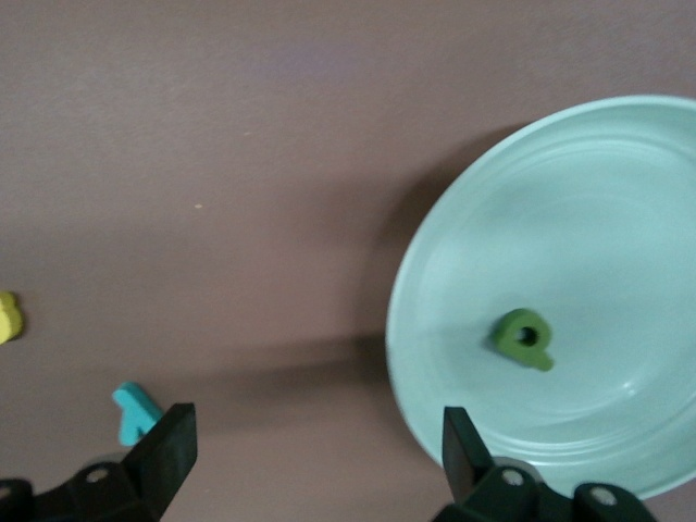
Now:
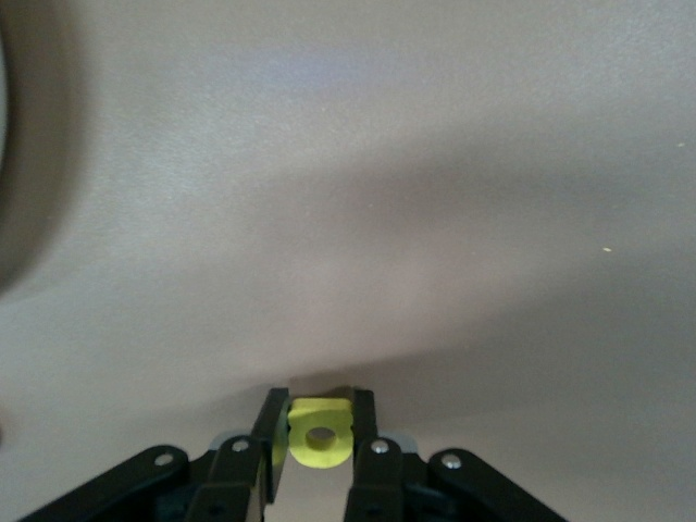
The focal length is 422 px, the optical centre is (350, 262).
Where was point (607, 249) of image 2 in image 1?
[198, 206]
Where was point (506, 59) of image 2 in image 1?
[113, 46]
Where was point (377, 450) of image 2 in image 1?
on the gripper
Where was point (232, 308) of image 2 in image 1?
out of view
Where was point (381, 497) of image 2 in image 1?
on the gripper
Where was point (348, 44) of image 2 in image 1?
out of view
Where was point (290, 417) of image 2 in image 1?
moved
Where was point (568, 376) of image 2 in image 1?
[175, 304]
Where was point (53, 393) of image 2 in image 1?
out of view
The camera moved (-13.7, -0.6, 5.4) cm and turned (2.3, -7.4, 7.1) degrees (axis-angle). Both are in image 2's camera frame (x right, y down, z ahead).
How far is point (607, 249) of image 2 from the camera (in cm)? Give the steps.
Same point in image 1: (198, 206)
Lens distortion: small
Without the rotation = (198, 206) rotated by (-2.3, 7.4, -7.1) degrees = (253, 240)
Disparity in x = 253 − 607 = -354 px
Pixels from centre = 253 − 350 = -97 px
Depth = (focal length × move right − pixels from centre × move ahead) / disparity = (422 × (-13.7) − (-97) × 5.4) / (-354) = (-5781.4 − (-523.8)) / (-354) = -5257.6 / (-354) = 14.9 cm
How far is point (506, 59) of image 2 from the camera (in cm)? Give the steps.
Same point in image 1: (113, 46)
Lens distortion: small
Without the rotation = (113, 46) rotated by (-2.3, 7.4, -7.1) degrees = (162, 105)
Disparity in x = 162 − 506 = -344 px
Pixels from centre = 162 − 350 = -188 px
Depth = (focal length × move right − pixels from centre × move ahead) / disparity = (422 × (-13.7) − (-188) × 5.4) / (-344) = (-5781.4 − (-1015.2)) / (-344) = -4766.2 / (-344) = 13.9 cm
